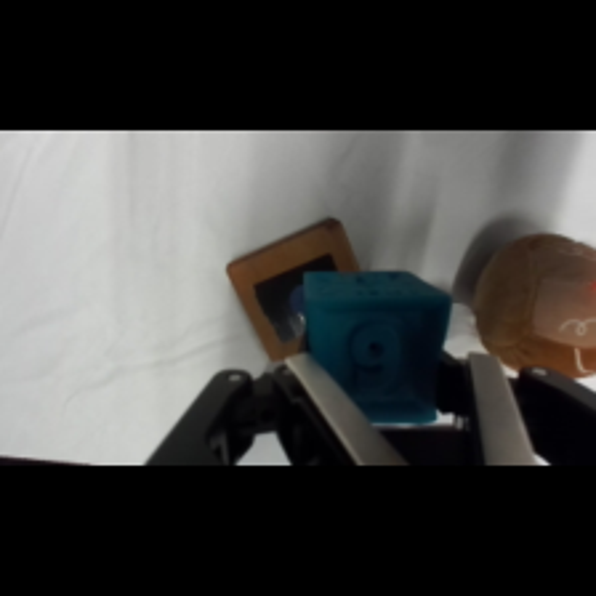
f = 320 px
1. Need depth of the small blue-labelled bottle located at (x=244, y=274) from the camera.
I can't find the small blue-labelled bottle in this picture.
2. Where in the image can you see the blue cube?
(x=373, y=339)
